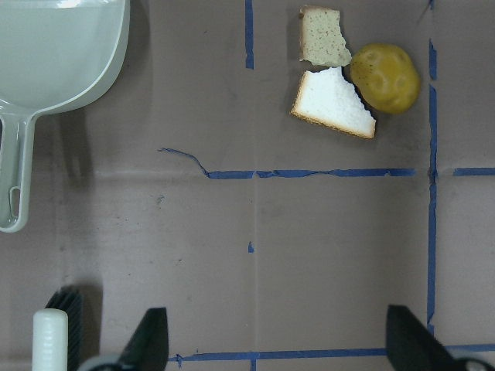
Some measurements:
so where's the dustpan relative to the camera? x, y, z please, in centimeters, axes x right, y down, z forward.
(-23.3, -17.4, 44.8)

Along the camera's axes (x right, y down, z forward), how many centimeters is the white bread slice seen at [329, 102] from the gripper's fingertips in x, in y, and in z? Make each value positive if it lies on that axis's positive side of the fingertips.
(8.7, -16.1, 28.7)

